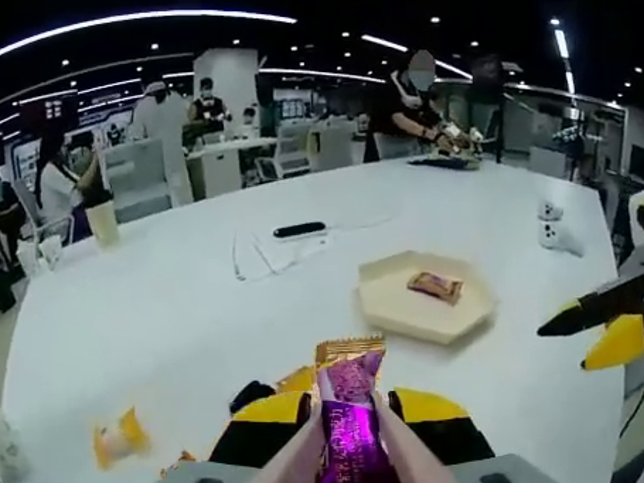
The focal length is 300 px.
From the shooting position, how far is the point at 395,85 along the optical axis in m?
1.538

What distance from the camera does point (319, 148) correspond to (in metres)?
4.602

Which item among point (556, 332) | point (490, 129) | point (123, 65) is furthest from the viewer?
point (123, 65)

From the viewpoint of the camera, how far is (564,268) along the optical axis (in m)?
0.472

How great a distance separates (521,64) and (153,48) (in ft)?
21.524

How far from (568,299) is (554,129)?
5366mm

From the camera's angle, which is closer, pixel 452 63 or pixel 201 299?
pixel 201 299

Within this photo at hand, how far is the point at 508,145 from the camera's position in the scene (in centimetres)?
437.2

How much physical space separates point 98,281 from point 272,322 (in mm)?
424

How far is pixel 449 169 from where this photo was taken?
4.587ft

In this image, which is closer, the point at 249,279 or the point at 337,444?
the point at 337,444

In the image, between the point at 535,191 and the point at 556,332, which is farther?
the point at 535,191

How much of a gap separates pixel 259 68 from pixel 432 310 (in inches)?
232.58

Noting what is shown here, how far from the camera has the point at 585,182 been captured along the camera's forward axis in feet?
10.992

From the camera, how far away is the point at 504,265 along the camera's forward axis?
0.504 metres

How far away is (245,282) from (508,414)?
1.410 feet

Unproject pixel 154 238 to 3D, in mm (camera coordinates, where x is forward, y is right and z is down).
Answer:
(696, -437, -11)

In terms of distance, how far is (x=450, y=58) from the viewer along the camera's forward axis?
4.480 meters

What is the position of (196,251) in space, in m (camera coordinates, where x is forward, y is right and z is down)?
(0.611, -0.274, 0.020)

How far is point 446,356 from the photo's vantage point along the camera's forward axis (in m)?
0.315

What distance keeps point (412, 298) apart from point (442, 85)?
5454 millimetres

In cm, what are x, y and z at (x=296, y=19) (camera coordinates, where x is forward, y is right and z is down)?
(352.8, -44.2, -328.0)

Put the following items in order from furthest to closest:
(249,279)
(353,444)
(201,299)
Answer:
(249,279)
(201,299)
(353,444)
